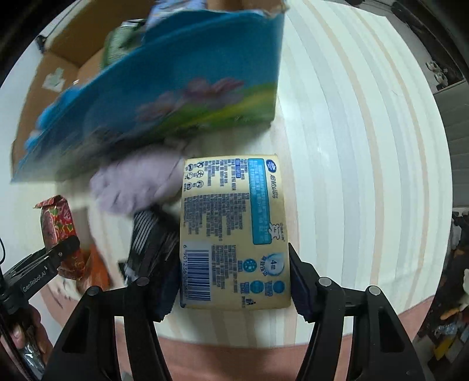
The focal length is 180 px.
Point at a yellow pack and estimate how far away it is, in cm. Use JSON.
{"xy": [234, 234], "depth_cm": 9.0}
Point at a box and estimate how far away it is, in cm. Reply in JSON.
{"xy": [164, 97], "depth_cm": 7.6}
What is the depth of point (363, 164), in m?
0.13
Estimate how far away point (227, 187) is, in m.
0.10
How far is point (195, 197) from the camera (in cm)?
9.7
